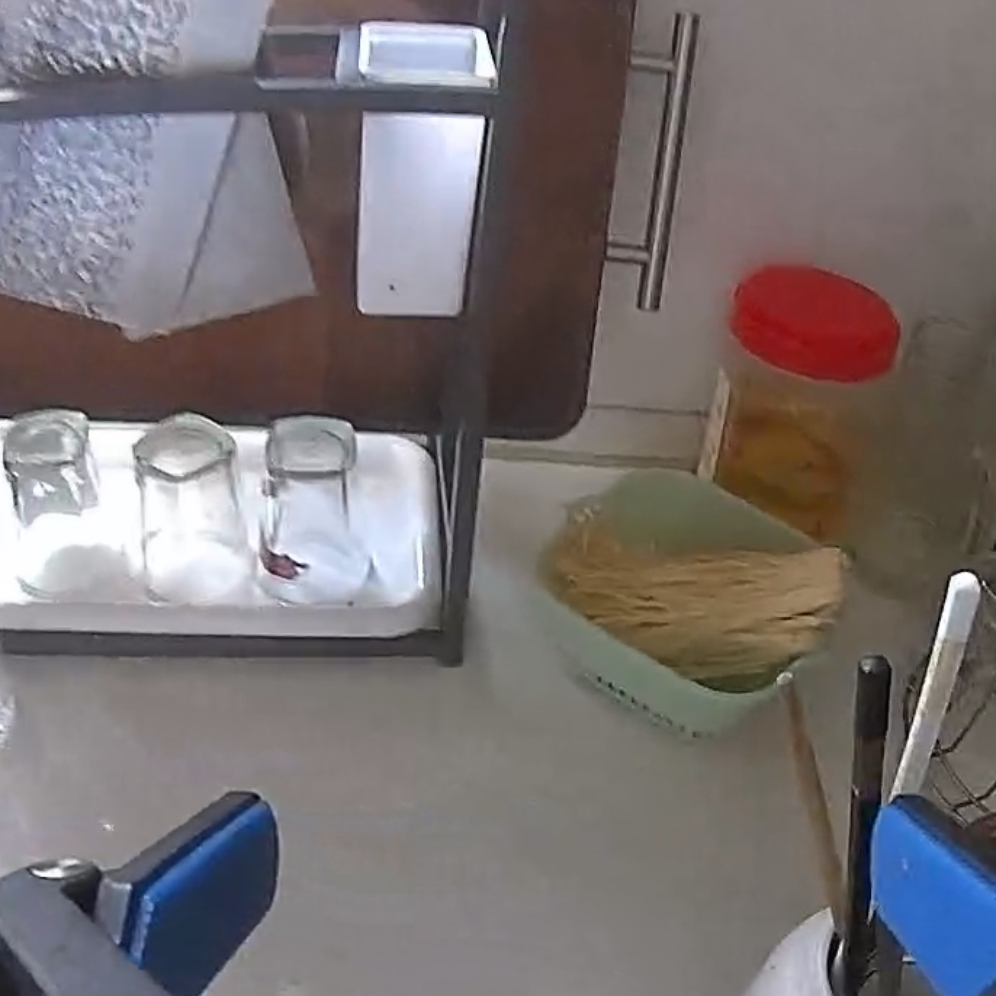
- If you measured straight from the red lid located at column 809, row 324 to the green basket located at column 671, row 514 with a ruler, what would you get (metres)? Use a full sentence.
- The vector from the red lid located at column 809, row 324 to the green basket located at column 671, row 514 has a length of 0.128 metres.
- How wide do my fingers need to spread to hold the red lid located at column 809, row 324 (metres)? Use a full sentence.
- The red lid located at column 809, row 324 is approximately 0.092 metres in width.
